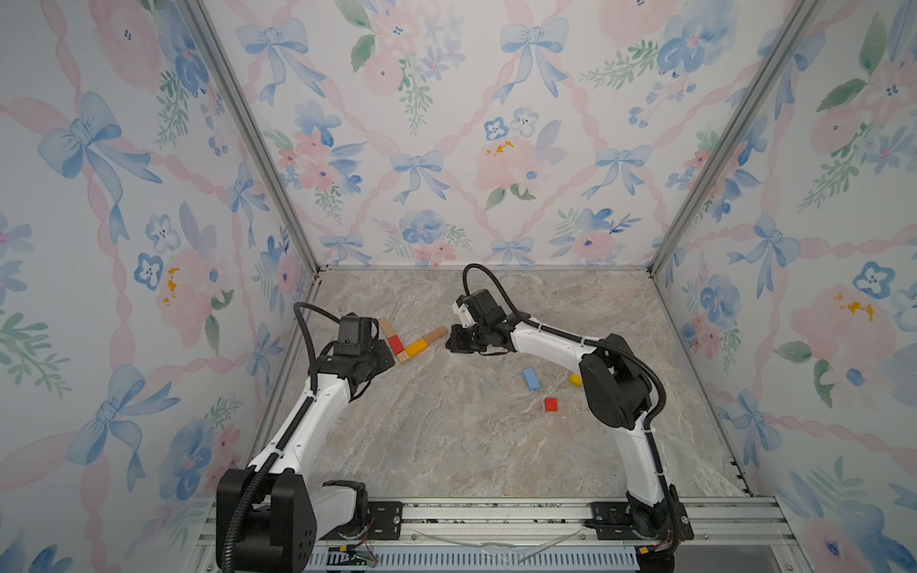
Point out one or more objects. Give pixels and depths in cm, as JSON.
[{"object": "yellow rectangular block", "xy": [417, 347], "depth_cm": 102.7}]
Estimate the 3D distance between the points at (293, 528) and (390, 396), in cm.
53.7
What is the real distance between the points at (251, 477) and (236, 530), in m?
0.06
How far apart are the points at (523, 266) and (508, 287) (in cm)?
13.3
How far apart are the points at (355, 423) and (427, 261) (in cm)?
59.7
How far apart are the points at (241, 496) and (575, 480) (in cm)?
67.7
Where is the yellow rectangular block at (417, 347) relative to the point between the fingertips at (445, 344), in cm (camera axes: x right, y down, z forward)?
-8.5, 1.4, 6.7
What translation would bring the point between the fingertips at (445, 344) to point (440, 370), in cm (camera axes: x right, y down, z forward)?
-1.7, 7.5, 2.8
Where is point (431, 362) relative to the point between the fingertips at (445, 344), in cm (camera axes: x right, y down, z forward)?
-4.3, 5.5, 4.4
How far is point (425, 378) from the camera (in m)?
0.97
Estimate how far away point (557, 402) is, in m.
0.92
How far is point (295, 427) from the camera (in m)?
0.47
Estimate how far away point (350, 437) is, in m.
0.88
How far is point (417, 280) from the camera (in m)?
1.20
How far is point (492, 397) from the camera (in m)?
0.94
